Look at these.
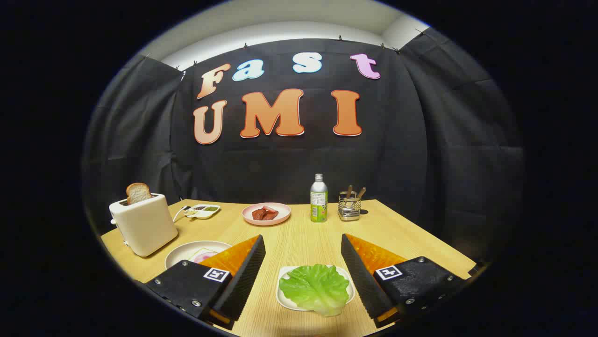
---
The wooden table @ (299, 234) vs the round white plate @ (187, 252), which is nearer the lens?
The round white plate.

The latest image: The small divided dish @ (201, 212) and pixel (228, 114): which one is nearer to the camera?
The small divided dish @ (201, 212).

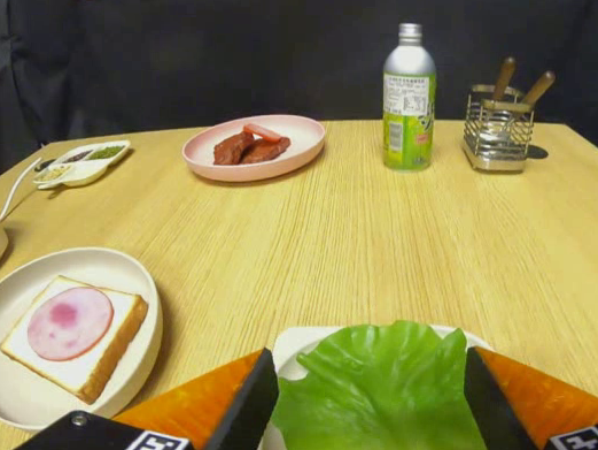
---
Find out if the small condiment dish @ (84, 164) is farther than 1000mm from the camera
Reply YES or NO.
NO.

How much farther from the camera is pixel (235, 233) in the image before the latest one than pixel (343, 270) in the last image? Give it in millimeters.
141mm.

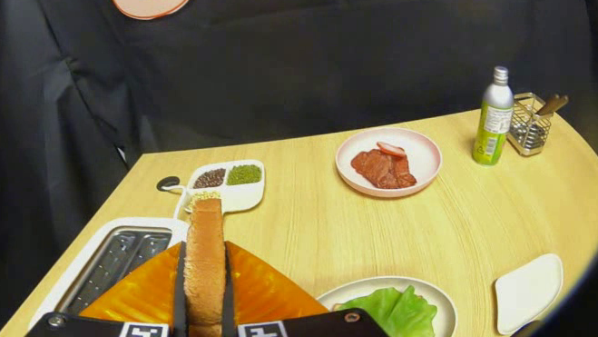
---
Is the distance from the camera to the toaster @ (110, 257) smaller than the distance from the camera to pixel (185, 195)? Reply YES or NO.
YES.

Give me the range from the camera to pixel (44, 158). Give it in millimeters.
About 665mm.

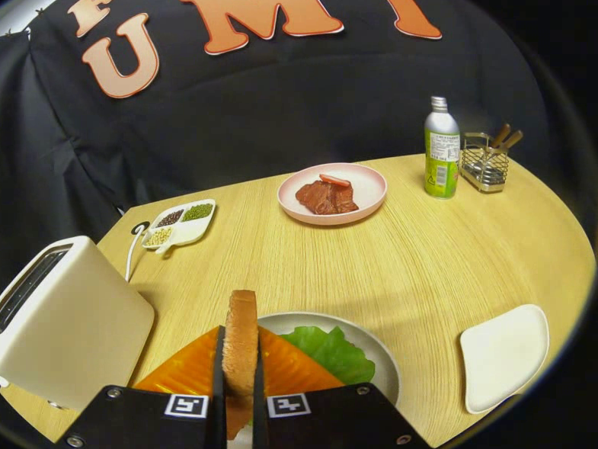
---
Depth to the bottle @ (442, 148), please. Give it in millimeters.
About 364mm.

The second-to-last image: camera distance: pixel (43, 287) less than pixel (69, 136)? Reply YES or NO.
YES.

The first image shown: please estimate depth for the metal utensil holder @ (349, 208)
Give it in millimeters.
About 545mm.

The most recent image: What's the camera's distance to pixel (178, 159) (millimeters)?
About 761mm.

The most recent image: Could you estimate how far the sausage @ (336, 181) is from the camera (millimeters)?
About 467mm.

